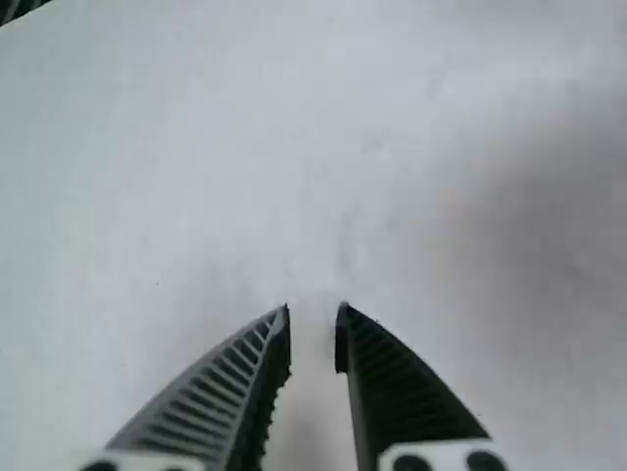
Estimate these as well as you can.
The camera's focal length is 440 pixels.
Input: does pixel (365, 273) sit closer to the lens than pixel (126, 63) does
Output: yes
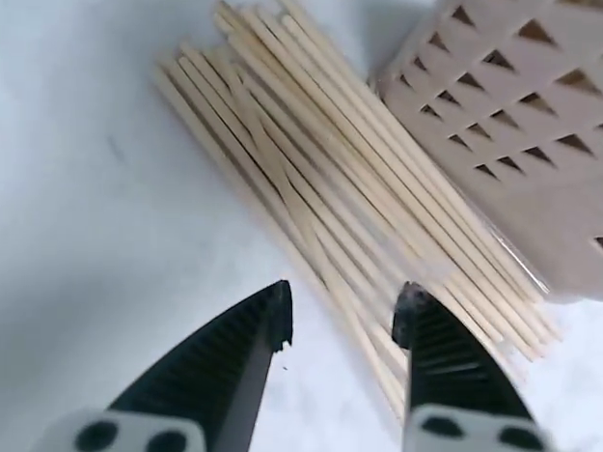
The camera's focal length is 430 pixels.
Input: does pixel (451, 381) sit closer to the lens than pixel (86, 180) does
Output: yes
